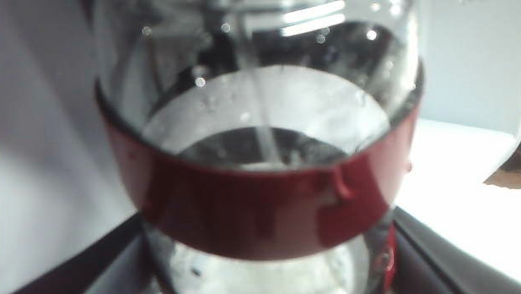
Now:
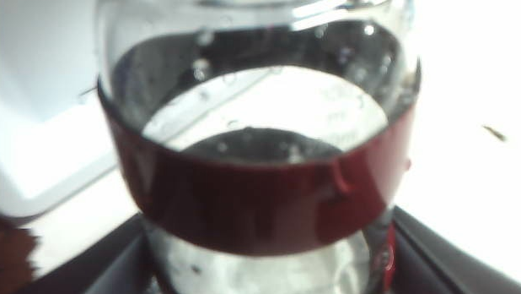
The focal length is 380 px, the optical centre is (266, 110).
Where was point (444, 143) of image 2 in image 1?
out of view
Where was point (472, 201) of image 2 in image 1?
out of view
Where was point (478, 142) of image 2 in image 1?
out of view
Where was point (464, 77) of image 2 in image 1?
out of view
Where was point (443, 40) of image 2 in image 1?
out of view
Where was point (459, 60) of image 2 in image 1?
out of view
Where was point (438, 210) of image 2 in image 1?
out of view
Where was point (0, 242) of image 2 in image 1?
out of view
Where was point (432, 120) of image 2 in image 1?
out of view
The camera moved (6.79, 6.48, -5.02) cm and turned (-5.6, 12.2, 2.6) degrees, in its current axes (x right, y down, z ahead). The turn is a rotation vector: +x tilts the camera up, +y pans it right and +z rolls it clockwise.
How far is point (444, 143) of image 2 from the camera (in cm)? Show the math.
Match in image 1: out of view, so can't triangulate
Depth ≈ 22.8 cm
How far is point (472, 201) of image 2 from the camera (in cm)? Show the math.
Match in image 1: out of view, so can't triangulate
Depth ≈ 20.0 cm
